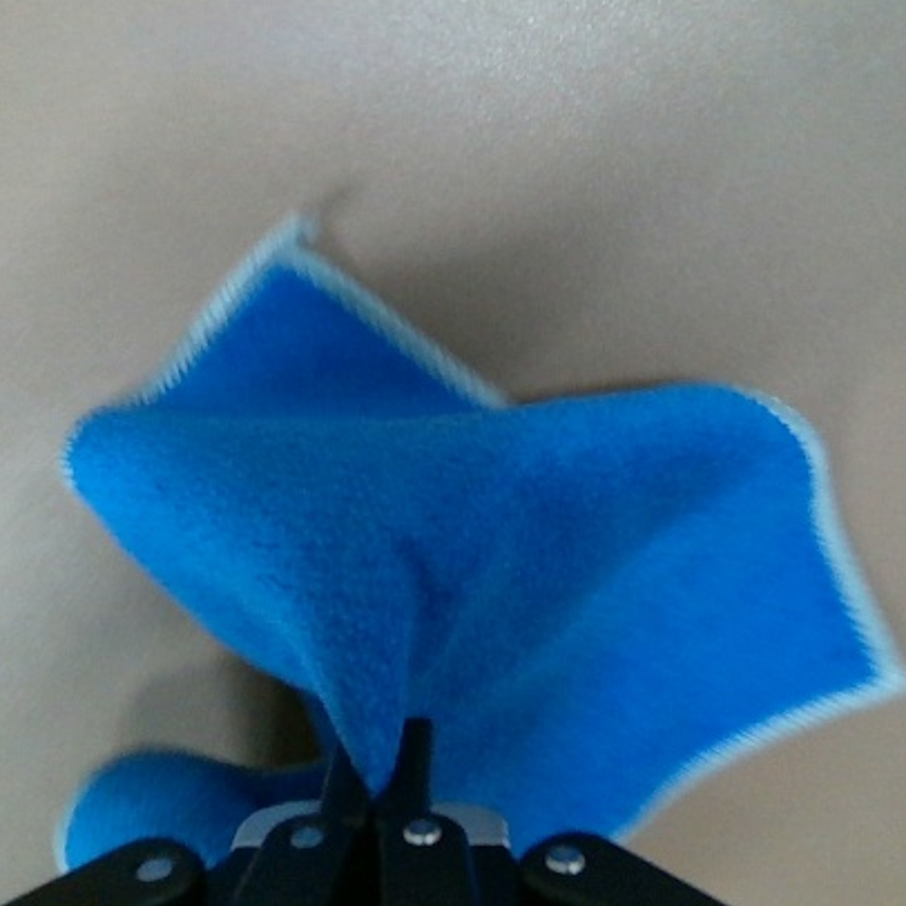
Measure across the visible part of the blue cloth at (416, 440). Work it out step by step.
Actual span: about 18.5 cm
Endpoints: (240, 270), (742, 753)
Span in the image = sqrt((742 - 240)^2 + (753 - 270)^2) = 697 px
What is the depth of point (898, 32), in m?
0.19
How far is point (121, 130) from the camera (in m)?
0.19
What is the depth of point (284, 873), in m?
0.11
